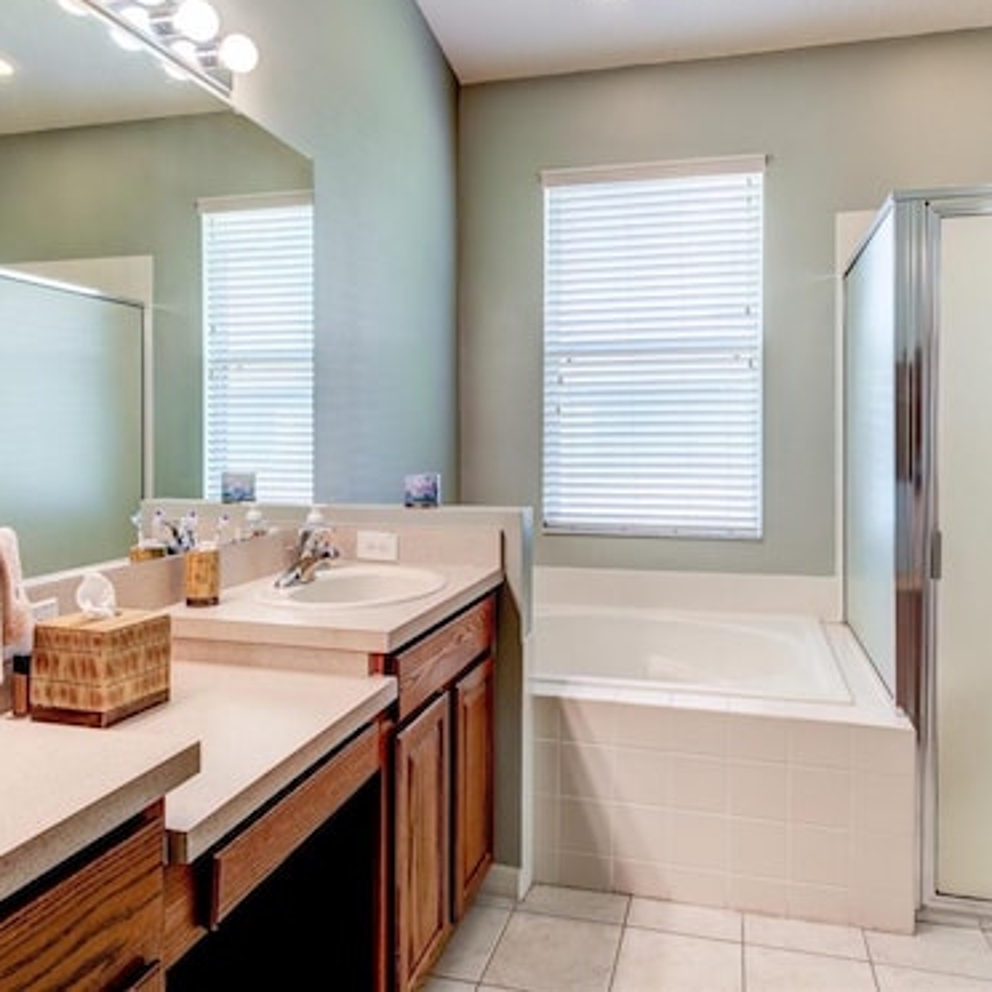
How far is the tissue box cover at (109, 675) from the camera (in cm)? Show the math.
Opposite edges: (30, 668), (172, 668)
True span ≈ 20.6 cm
Apparent span = 172 - 30 = 142 px
Focal length ≈ 730 px
Distance from the camera = focal length * true span / apparent span = 730 * 20.6 / 142 = 105.9 cm
